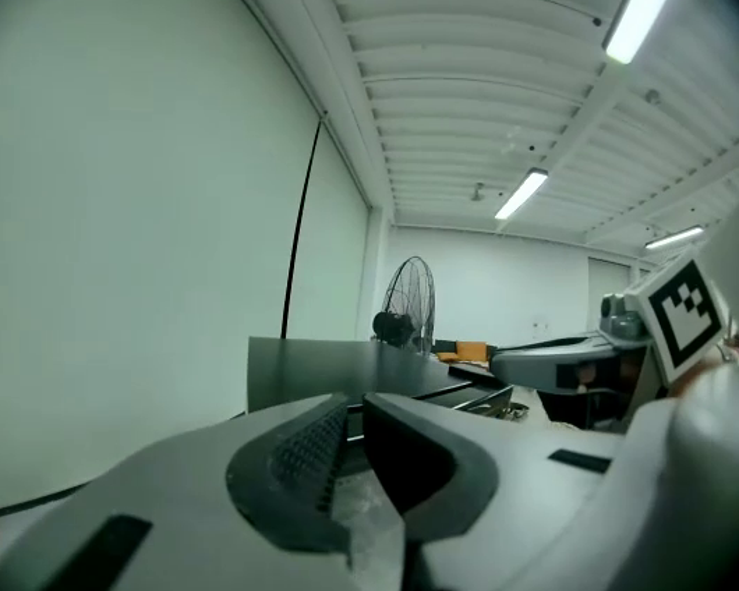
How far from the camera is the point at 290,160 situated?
1.122m

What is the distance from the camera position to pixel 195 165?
0.556 metres

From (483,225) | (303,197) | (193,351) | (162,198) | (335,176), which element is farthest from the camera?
(483,225)

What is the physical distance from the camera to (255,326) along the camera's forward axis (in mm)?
1022

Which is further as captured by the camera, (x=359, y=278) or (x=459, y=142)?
(x=359, y=278)

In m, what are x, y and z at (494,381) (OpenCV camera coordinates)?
(0.207, 0.142, 0.313)

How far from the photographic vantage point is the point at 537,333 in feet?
10.674

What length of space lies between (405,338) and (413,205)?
10.141ft

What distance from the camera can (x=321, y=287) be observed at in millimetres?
1778

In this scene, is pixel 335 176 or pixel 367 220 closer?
pixel 335 176

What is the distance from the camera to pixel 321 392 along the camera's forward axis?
0.224 meters

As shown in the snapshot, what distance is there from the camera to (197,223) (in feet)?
2.040

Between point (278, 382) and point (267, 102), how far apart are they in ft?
4.435

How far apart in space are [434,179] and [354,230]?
4.446 feet

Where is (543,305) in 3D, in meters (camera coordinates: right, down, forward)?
(3.141, 0.206, 3.275)

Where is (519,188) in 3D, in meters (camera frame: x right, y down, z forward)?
(1.630, -1.125, 1.881)

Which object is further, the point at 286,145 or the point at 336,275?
the point at 336,275

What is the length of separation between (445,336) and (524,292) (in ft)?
5.458

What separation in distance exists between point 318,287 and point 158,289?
1.253 metres

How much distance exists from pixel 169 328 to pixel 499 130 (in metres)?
2.822

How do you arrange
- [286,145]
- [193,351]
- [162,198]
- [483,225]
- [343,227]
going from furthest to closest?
[483,225]
[343,227]
[286,145]
[193,351]
[162,198]

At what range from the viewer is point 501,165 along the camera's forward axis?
6.745ft

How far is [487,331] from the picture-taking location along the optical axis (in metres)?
3.499
